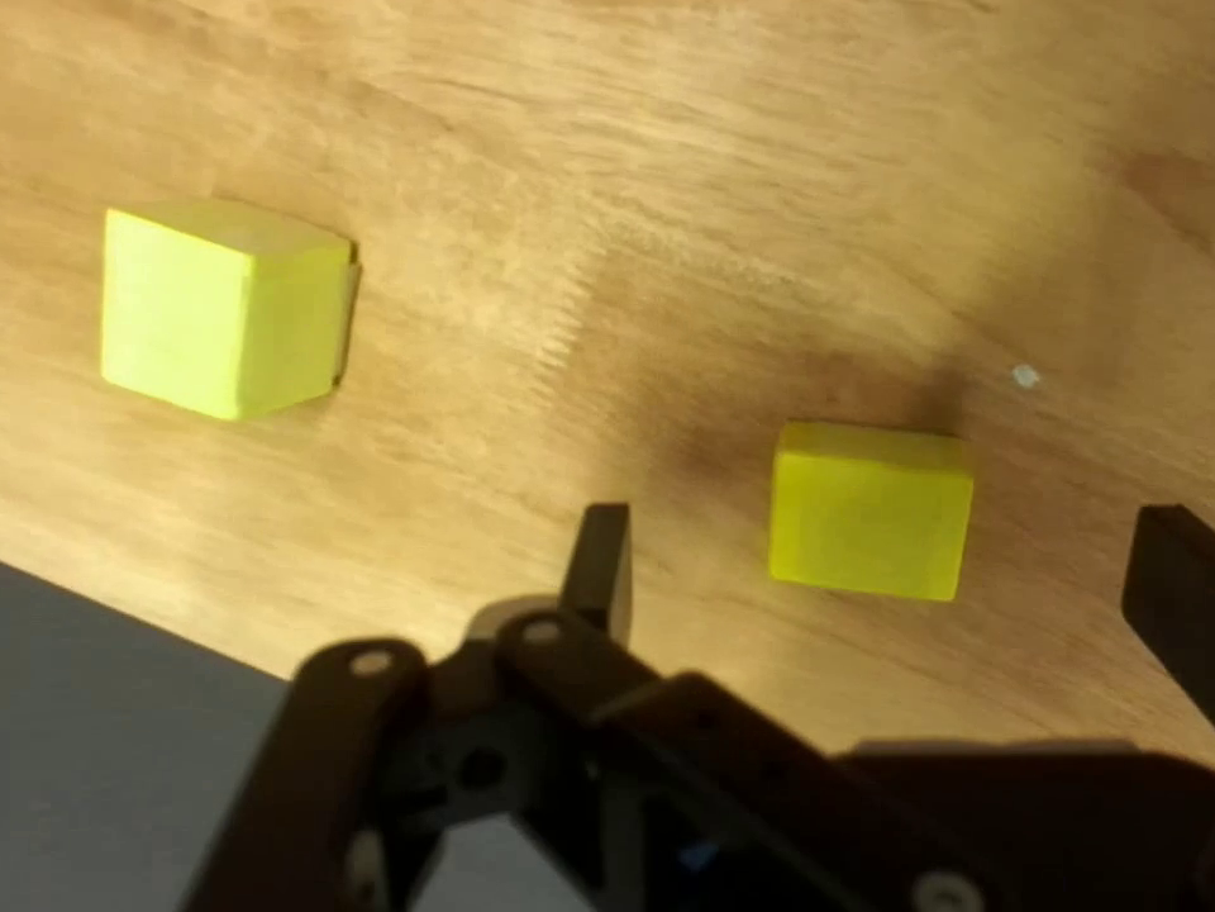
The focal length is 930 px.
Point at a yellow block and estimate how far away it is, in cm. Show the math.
Position in the image: (872, 521)
Edge pixels: (771, 498), (968, 522)
Size in the image = √((968 - 771)² + (522 - 498)²) = 198 px
Real size ≈ 3.7 cm
Distance = focal length × real size / size in the image = 930 × 3.7 / 198 = 17.4 cm
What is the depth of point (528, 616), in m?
0.115
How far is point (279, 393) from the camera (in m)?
0.184
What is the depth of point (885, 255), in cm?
17.7
